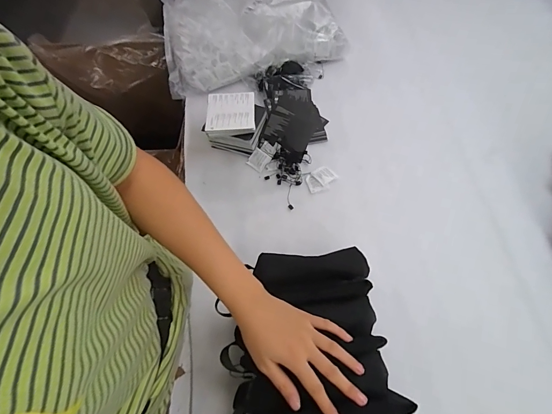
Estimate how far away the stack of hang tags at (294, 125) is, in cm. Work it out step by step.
Edge pixels: (309, 89), (270, 144)
Real size ≈ 14.5 cm
Size in the image = sqrt((309 - 270)^2 + (144 - 89)^2) = 67 px
Focal length ≈ 320 px
Distance from the camera = focal length * real size / size in the image = 320 * 14.5 / 67 = 69.3 cm
